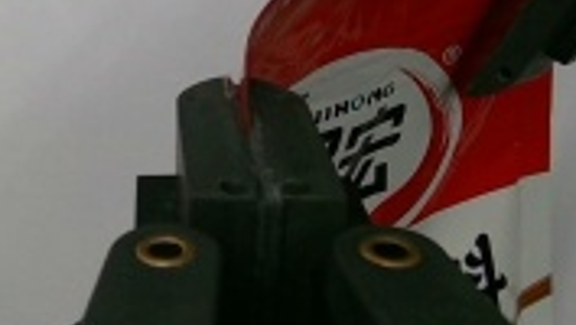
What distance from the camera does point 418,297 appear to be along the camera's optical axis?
0.234ft

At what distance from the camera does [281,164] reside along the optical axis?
0.091 meters

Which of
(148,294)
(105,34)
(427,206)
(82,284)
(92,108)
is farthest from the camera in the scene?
(105,34)

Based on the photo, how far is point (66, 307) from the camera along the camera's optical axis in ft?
0.994

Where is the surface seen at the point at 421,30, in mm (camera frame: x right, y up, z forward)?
(30, 31, 169)

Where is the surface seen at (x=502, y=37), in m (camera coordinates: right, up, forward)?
(0.051, 0.031, 0.180)

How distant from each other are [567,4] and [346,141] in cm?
5.8

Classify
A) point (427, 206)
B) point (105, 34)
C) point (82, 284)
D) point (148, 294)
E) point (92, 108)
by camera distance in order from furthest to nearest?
point (105, 34)
point (92, 108)
point (82, 284)
point (427, 206)
point (148, 294)

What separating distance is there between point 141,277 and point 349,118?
108mm

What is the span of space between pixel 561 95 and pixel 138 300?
0.324 m

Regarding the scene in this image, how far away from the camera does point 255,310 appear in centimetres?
8.6

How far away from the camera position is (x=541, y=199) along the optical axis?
21.5 cm

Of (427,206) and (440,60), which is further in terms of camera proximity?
(427,206)

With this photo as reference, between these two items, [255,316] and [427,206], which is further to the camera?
[427,206]

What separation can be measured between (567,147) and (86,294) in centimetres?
22.4

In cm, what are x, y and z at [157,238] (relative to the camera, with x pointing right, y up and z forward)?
(-1.4, -0.8, 7.6)

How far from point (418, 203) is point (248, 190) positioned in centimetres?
11.9

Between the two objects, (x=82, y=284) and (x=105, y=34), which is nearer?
(x=82, y=284)

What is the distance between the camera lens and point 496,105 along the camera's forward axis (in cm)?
19.4

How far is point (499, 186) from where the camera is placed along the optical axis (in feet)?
0.679

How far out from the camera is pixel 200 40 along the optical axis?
1.228 feet

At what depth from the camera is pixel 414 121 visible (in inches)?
7.23

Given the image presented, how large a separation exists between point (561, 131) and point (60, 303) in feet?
0.782
